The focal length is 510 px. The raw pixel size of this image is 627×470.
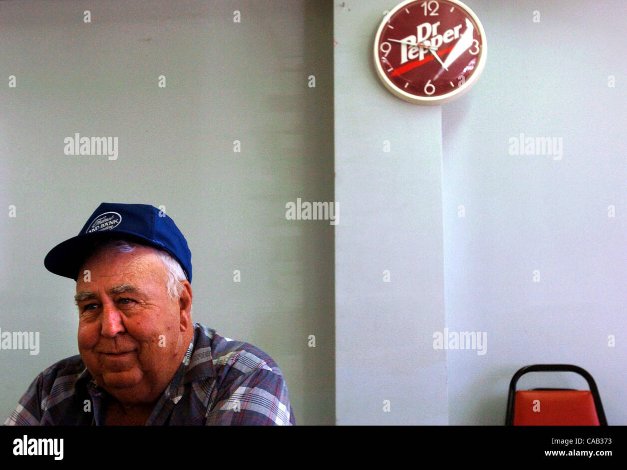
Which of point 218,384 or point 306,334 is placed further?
point 306,334

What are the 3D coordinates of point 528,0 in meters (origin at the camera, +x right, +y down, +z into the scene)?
(1.11, -1.21, 2.64)

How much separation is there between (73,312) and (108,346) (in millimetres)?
1677

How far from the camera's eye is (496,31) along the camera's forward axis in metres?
2.64

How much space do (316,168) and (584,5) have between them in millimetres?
1623

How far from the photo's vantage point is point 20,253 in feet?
8.61

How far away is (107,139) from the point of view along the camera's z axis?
2.67m

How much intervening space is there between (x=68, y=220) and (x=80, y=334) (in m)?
1.74

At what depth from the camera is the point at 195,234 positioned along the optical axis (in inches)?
102

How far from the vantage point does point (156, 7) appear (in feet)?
8.92

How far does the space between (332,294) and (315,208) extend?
44cm

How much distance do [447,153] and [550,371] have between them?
1171 millimetres

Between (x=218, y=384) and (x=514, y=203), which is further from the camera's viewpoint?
(x=514, y=203)

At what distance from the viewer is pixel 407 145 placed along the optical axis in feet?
7.94

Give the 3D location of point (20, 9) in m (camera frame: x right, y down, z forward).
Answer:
(-1.58, -1.22, 2.75)

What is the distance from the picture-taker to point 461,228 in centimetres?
257

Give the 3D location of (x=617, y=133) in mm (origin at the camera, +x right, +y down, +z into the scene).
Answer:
(1540, -512, 2595)

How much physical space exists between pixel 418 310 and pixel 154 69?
6.00 feet

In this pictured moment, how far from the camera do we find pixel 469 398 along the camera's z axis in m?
2.49

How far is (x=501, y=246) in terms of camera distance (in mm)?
2564

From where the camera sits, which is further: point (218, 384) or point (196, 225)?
point (196, 225)
